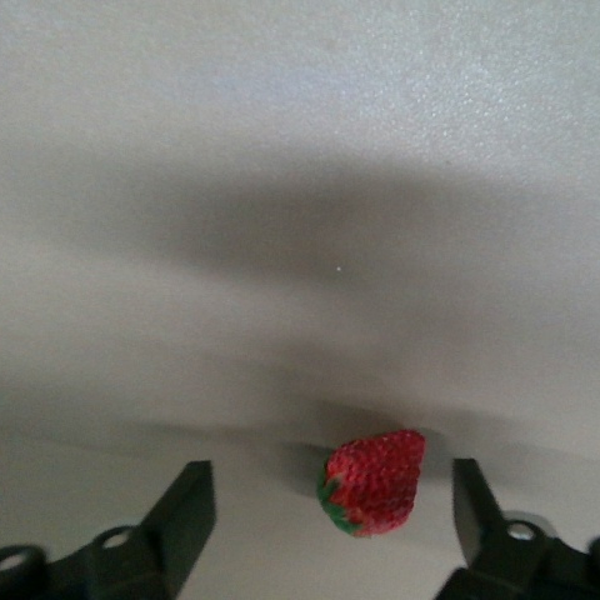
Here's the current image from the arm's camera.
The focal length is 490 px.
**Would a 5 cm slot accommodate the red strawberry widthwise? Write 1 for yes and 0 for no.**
1

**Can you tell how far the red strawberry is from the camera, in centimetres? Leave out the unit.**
15.4

